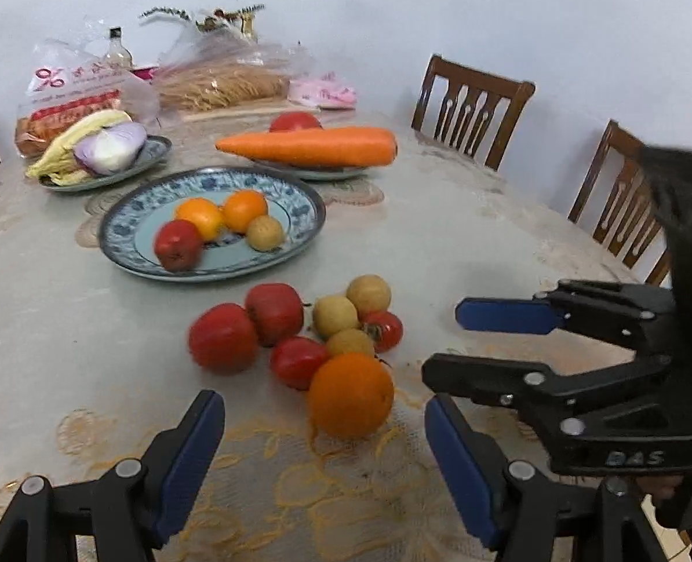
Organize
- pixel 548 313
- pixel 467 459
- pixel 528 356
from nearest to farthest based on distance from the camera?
pixel 467 459 < pixel 548 313 < pixel 528 356

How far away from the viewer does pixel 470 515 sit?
68 mm

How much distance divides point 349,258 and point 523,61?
1.28 meters

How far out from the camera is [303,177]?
13.62 inches

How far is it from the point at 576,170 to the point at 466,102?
43.8 cm

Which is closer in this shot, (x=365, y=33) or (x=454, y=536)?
(x=454, y=536)

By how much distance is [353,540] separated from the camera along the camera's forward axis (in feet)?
0.36

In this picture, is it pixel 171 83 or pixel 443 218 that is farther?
pixel 171 83

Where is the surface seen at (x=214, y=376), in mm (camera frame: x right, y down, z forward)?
(-64, 46, 160)

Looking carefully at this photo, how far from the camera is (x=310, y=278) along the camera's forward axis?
0.23 m

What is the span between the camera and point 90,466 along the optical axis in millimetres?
108

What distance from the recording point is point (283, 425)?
146 millimetres

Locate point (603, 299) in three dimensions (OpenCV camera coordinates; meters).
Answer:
(0.141, 0.007, 0.157)

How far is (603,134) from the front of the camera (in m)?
0.85

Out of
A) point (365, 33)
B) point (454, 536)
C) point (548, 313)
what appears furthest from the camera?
point (365, 33)

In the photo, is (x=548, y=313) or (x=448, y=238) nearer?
(x=548, y=313)

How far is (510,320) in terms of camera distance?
0.17m

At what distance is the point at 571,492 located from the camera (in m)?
0.06

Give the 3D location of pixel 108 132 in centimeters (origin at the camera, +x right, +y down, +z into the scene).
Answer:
(-26.1, -17.3, 30.7)

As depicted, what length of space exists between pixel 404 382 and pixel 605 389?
0.10m

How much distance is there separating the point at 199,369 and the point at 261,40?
125.5 cm

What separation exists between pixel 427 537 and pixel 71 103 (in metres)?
0.69

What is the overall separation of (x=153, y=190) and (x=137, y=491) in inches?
11.25
